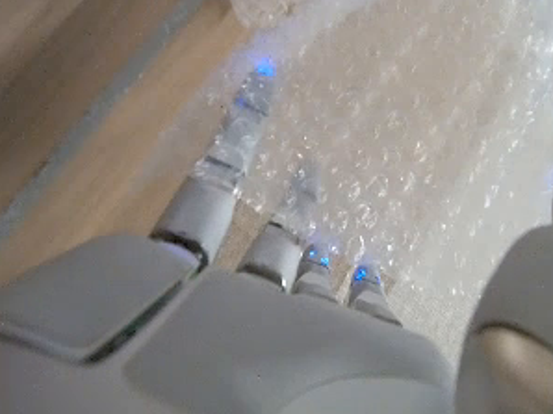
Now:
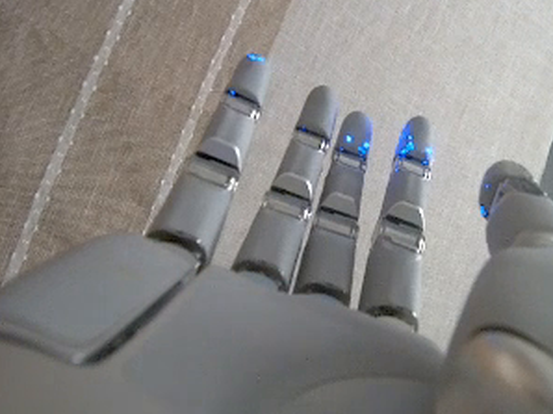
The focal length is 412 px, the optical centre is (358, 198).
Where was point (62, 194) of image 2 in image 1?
hidden
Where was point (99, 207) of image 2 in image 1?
hidden
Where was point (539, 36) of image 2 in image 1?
out of view
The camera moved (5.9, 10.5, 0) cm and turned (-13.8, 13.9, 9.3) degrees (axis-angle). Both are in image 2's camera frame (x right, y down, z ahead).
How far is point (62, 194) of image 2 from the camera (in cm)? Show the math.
Same point in image 1: hidden, so can't triangulate
Estimated depth ≈ 45.0 cm
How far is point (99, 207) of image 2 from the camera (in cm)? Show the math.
Same point in image 1: hidden, so can't triangulate
Estimated depth ≈ 46.7 cm
